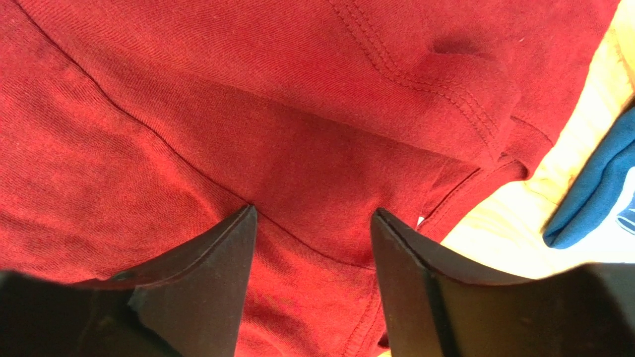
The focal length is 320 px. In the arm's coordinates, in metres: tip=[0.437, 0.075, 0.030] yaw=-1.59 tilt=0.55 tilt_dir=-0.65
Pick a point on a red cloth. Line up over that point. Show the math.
Red cloth: at (320, 109)
Where the gripper would land: (311, 212)
Offset right in the picture ≈ 0.006 m
Offset up in the picture ≈ 0.047 m
Picture right, in the arm's axes = (cos(yaw), sin(yaw)) = (cos(-1.59), sin(-1.59)) = (-0.019, -1.000)
Picture up, in the arm's axes = (-sin(yaw), cos(yaw)) = (1.000, -0.019)
Move = offset right * picture right + offset up * picture up = 0.006 * (-0.019, -1.000) + 0.047 * (1.000, -0.019) = (0.047, -0.007) m
New position = tip + move = (0.437, 0.075) + (0.047, -0.007) = (0.484, 0.068) m
Distance to move = sqrt(0.047^2 + (-0.007)^2) = 0.048 m
Lined up to begin with (within 0.02 m)? 0.048 >= 0.02, so no
